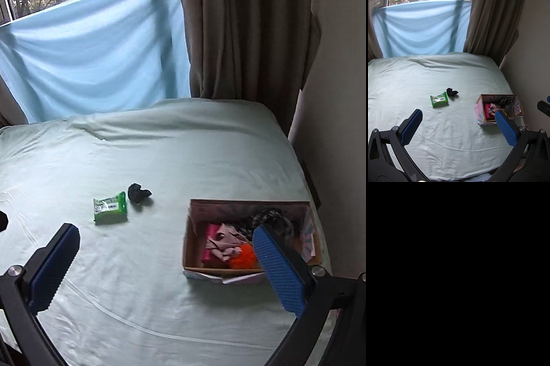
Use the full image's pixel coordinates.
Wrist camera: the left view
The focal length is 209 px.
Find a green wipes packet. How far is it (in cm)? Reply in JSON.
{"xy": [109, 207], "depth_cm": 58.0}
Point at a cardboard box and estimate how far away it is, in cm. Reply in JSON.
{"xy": [188, 254], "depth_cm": 42.6}
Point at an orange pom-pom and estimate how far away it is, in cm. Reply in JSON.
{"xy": [243, 254], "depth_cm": 39.9}
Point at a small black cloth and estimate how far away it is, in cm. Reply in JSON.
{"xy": [139, 194], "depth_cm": 60.4}
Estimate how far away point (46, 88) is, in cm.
108.9
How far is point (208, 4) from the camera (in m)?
0.584
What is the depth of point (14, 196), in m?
0.690
